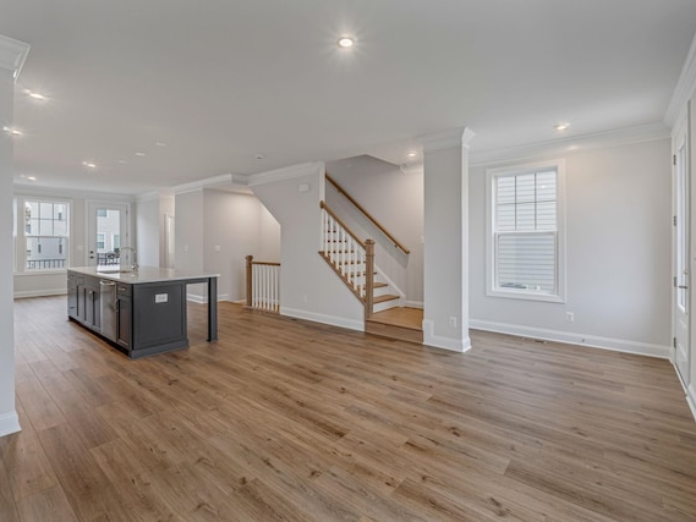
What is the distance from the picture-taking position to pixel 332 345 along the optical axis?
440 cm

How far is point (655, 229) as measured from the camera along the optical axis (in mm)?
3762

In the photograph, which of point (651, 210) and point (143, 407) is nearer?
point (143, 407)

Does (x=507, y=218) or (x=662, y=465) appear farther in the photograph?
(x=507, y=218)

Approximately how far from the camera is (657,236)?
3750mm

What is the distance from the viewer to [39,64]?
8.64 ft

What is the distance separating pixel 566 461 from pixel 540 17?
8.55 ft

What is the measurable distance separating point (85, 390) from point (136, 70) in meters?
2.67

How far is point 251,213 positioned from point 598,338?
23.1ft

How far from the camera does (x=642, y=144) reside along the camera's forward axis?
150 inches

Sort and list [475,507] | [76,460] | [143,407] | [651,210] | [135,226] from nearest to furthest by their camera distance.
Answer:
1. [475,507]
2. [76,460]
3. [143,407]
4. [651,210]
5. [135,226]

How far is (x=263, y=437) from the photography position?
2315 millimetres

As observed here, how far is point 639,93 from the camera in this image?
9.77 feet

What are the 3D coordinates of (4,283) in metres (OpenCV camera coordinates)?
(-2.27, 0.15, 2.37)

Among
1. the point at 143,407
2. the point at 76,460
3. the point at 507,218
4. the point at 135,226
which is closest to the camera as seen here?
the point at 76,460

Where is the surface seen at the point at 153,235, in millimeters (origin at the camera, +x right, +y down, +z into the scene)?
(-4928, -653, 8993)

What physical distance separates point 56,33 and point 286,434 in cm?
296

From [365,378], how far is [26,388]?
2973mm

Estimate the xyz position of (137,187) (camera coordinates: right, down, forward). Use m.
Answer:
(-4.86, -1.70, 8.21)

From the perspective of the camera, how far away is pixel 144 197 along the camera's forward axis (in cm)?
915

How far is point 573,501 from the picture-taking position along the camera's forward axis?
1694mm

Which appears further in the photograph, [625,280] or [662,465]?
[625,280]

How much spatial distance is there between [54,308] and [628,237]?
927cm
